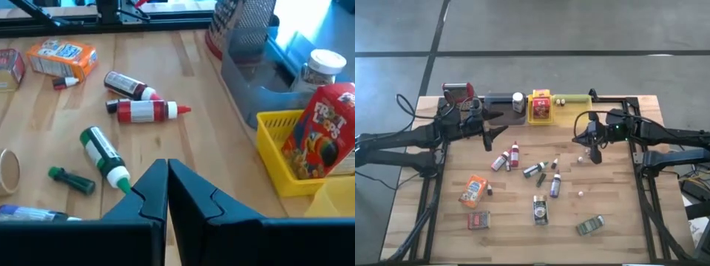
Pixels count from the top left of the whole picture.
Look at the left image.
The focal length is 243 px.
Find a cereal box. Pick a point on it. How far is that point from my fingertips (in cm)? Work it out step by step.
Where the fingertips would meet: at (172, 171), depth ≈ 10.9 cm
Cereal box: at (334, 135), depth ≈ 26.1 cm
Ahead = object depth − fingertip depth = 26.1 − 10.9 = 15.2 cm
Right of the fingertips ≈ 19.2 cm
Down from the fingertips ≈ -1.2 cm
Total distance = √(ahead² + right² + down²) = √(15.2² + 19.2² + (-1.2)²) = 24.5 cm
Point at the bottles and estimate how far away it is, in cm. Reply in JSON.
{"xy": [150, 110], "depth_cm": 38.2}
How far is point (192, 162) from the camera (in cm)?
34.9
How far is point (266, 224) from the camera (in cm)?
3.6
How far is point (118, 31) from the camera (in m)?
0.619
